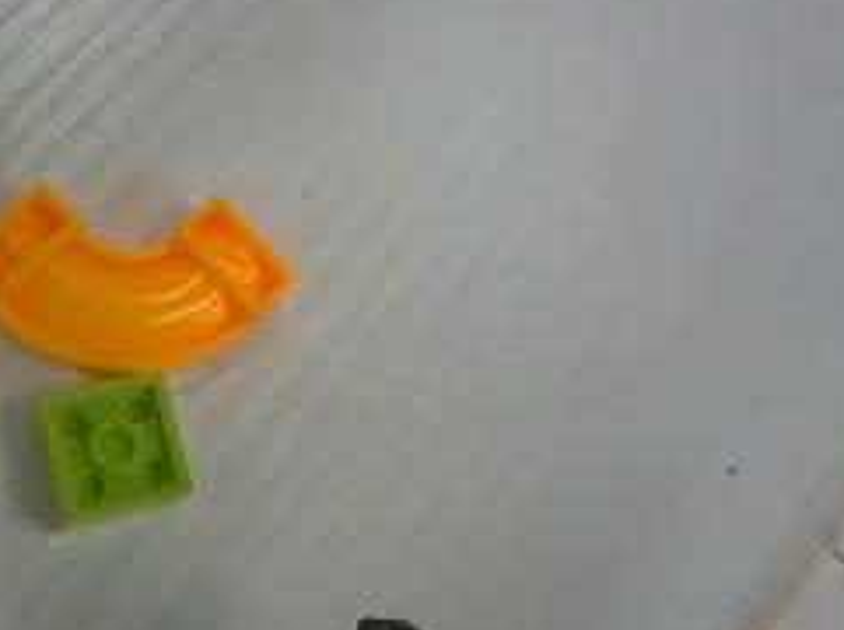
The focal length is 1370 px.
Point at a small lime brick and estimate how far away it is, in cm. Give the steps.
Position in the image: (113, 435)
Edges: (49, 463), (175, 433)
Size in the image = sqrt((175 - 49)^2 + (463 - 433)^2) = 130 px
Actual size ≈ 1.6 cm
Depth = focal length * actual size / size in the image = 1370 * 1.6 / 130 = 16.9 cm
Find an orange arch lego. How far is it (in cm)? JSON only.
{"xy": [96, 306], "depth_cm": 17.7}
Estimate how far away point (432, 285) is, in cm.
19.3
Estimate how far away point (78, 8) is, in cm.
18.8
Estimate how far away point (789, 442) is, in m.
0.201
